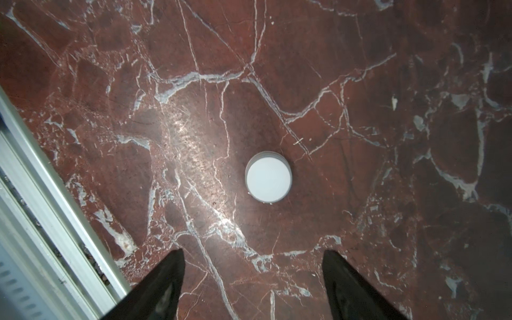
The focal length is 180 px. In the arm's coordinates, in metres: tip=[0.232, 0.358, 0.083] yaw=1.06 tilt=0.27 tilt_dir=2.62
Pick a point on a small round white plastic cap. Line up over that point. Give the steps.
Small round white plastic cap: pixel (269, 177)
Where the gripper would land: (252, 200)
Gap right in the picture ≈ 0.014 m
Gap up in the picture ≈ 0.024 m
Picture right, in the arm's axes = (cos(yaw), sin(yaw)) = (cos(1.06), sin(1.06)) = (0.489, 0.872)
Picture up, in the arm's axes = (-sin(yaw), cos(yaw)) = (-0.872, 0.489)
Move = gap right * picture right + gap up * picture up = 0.014 * (0.489, 0.872) + 0.024 * (-0.872, 0.489) = (-0.014, 0.024) m
Goal = tip + move = (0.232, 0.358) + (-0.014, 0.024) = (0.218, 0.382) m
Length of the move = sqrt((-0.014)^2 + 0.024^2) = 0.028 m
Lined up to begin with (within 0.02 m)? 0.028 >= 0.02, so no
